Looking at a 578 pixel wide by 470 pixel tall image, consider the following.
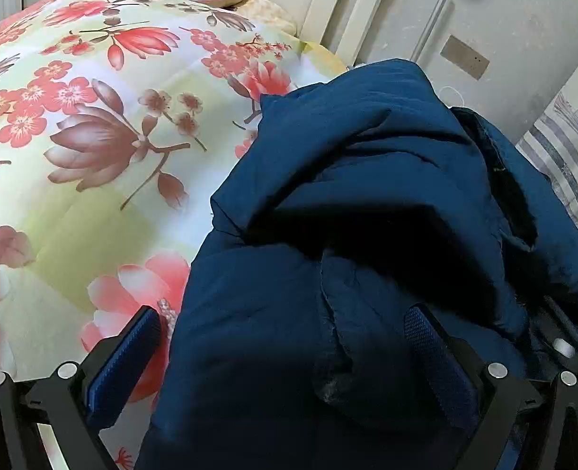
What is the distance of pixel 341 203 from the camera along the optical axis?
0.347 ft

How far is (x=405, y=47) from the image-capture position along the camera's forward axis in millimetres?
758

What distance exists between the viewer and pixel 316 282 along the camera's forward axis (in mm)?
115

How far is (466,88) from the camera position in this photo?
79.6cm

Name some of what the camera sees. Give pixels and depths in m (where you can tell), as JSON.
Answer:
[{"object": "pale wall", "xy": [518, 9]}, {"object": "dark blue padded jacket", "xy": [352, 208], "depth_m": 0.105}, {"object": "floral quilt", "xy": [59, 142]}]

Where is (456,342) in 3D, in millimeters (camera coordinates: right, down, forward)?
(54, 35, 79)

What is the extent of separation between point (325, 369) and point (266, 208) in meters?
0.064

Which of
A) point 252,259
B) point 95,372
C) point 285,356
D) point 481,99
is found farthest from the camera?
point 481,99

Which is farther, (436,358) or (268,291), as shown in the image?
(268,291)

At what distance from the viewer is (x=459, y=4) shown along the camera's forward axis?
0.587 m

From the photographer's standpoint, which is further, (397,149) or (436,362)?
(397,149)

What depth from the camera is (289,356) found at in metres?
0.096

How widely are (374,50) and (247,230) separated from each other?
3.142 ft

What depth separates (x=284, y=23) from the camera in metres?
0.674

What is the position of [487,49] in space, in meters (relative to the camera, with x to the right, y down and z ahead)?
(0.674, -0.618, 0.663)

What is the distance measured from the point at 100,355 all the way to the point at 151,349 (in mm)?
25

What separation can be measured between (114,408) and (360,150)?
12.6cm

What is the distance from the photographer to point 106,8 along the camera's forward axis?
0.128m
